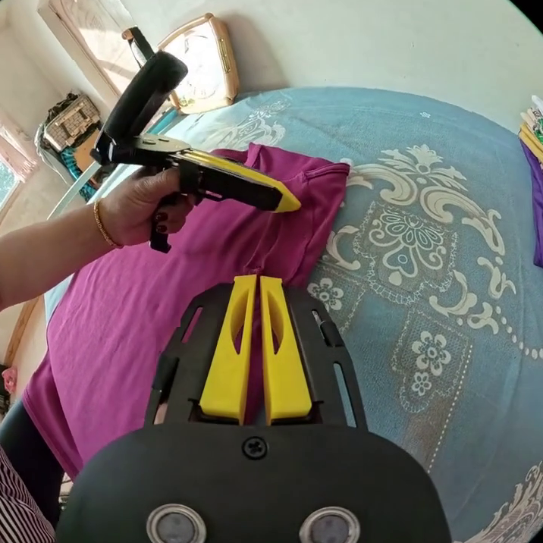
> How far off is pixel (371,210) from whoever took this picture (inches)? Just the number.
8.1
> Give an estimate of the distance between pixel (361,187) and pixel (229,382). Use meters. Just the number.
0.240
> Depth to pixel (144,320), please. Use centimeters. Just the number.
21.7
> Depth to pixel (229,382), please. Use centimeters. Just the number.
6.3
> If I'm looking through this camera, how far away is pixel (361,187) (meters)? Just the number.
0.225
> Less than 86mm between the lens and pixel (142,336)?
No
